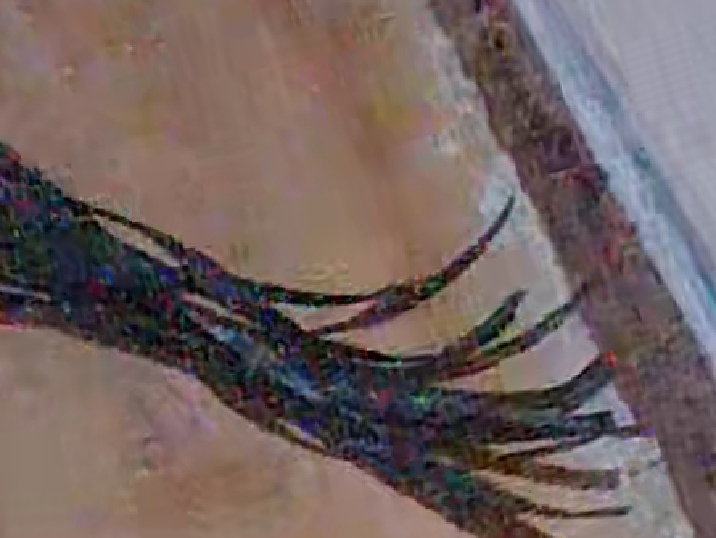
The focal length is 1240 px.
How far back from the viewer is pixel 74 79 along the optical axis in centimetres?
69.5

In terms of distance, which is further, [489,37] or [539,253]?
[489,37]

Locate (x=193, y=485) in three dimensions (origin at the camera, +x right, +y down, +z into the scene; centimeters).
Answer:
(-6.5, 8.6, 49.1)

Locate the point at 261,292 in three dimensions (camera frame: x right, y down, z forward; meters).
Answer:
(-0.041, 0.010, 0.523)

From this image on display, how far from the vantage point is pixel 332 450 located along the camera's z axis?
0.500 metres

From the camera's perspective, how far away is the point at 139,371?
509 mm

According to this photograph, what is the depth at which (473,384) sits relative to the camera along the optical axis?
0.522m

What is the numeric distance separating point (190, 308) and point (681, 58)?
39.3cm

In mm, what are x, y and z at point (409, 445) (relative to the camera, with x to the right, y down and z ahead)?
(21, 71, 500)

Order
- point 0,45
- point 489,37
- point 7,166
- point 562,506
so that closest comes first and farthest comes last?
point 562,506, point 7,166, point 489,37, point 0,45

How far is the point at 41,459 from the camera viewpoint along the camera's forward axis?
0.492 metres

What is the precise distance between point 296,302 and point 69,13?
26.5cm

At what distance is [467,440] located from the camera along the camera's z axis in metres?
0.501

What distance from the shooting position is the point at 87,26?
692 millimetres

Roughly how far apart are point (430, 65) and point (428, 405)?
19.7 cm

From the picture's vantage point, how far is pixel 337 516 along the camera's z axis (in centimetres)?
48.6

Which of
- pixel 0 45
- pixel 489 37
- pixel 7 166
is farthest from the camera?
pixel 0 45

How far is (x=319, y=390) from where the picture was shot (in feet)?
1.670

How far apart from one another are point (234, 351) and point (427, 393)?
0.266ft

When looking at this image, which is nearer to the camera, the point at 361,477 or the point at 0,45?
the point at 361,477

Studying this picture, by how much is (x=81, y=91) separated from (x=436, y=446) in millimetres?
321

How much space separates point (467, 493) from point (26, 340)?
19.1cm

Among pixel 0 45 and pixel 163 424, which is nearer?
pixel 163 424
